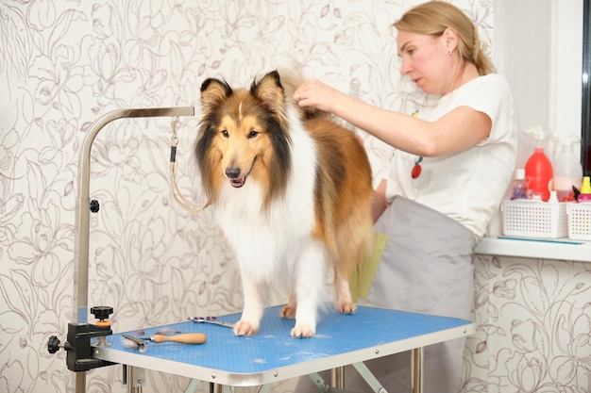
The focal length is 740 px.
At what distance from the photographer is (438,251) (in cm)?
237

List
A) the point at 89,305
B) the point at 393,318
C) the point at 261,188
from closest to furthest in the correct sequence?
the point at 261,188 → the point at 393,318 → the point at 89,305

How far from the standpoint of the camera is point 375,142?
9.55ft

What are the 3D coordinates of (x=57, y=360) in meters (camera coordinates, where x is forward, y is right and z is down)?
(2.48, -0.79, 0.55)

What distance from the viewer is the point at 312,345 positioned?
1771 mm

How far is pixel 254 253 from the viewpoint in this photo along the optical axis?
1835 millimetres

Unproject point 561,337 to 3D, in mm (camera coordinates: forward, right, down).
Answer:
(2529, 903, 481)

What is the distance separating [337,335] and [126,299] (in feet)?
3.53

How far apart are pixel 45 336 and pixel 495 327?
1.54 meters

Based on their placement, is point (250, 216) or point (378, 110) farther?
point (378, 110)

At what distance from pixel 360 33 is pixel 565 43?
30.1 inches

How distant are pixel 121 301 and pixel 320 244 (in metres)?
1.04

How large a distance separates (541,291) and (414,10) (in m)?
1.05

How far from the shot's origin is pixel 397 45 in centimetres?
254

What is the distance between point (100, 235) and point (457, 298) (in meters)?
1.23

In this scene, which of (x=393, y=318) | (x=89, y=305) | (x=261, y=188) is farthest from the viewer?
(x=89, y=305)

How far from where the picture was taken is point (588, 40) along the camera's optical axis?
2738 millimetres

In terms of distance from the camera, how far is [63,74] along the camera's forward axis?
2.46 m

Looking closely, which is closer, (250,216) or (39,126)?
(250,216)

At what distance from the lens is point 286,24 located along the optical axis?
3.10m

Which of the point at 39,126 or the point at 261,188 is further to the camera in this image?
the point at 39,126

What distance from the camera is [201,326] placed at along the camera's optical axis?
2008mm

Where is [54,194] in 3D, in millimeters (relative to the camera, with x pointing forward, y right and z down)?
(2451, -794, -6)
